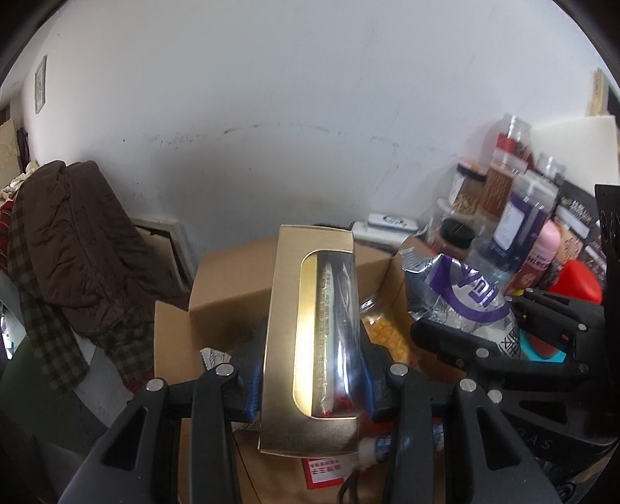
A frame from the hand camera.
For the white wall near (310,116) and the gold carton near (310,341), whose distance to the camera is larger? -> The white wall
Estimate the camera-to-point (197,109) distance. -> 16.3 in
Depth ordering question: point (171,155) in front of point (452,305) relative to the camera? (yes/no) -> No
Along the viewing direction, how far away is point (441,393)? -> 2.6 in
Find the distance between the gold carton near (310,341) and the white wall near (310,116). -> 16.5 in
